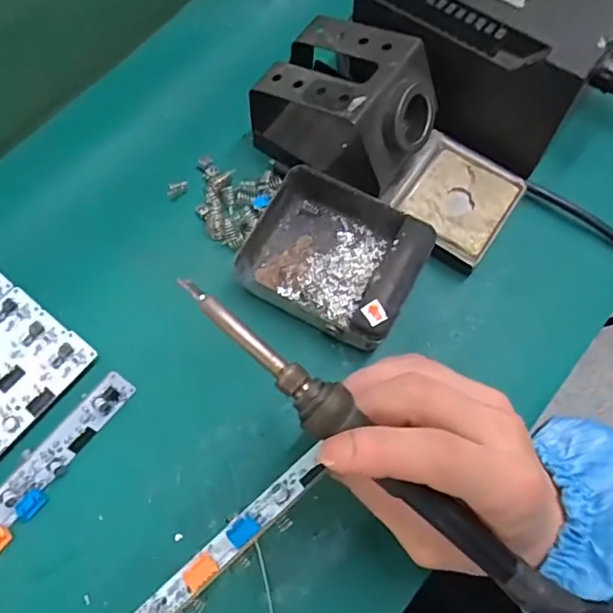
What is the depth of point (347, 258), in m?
0.292
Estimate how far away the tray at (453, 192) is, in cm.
33.1
